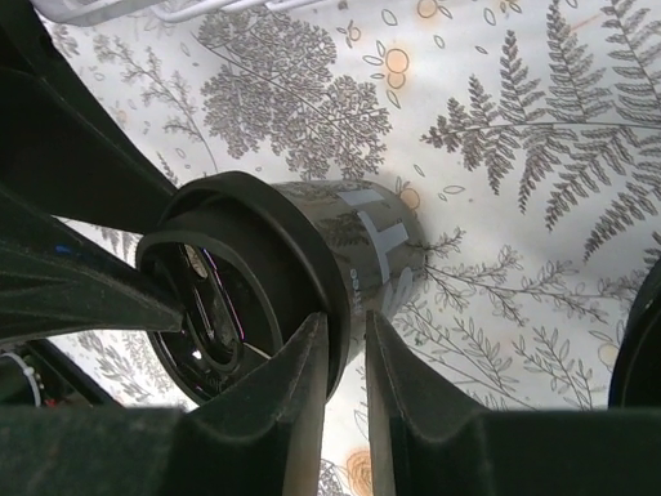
Query: Give the depth of the point at (54,245) relative to the camera. Give it in centimeters. Roughly is fine. Answer in JSON.
Result: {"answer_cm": 14}
Query: The point at (54,245) and the point at (485,45): distance? Give it in centimeters. Roughly is fine. Answer in JSON.
Result: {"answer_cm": 17}
Query: Quick sanity check: the point at (411,36) more than 9cm out from the camera? Answer in JSON.
Result: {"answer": true}
Query: Give me the depth of the point at (637,181). Give it in centimeters. Roughly is fine. Answer in JSON.
Result: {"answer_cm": 18}
Query: Camera distance of the point at (485,45)? Give it in centimeters. Roughly is fine. Answer in JSON.
Result: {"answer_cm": 20}
Query: what is distance of the point at (478,153) to the camera
Give it in centimeters. Roughly is fine. Answer in JSON.
Result: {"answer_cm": 21}
Query: Verify: the point at (650,159) has smaller depth from the camera than the point at (374,123). Answer in JSON.
Result: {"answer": true}
Query: Tell me the distance between the point at (478,153) and the point at (637,181). Give it in centimeters. Roughly is fine. Answer in JSON.
Result: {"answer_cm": 6}
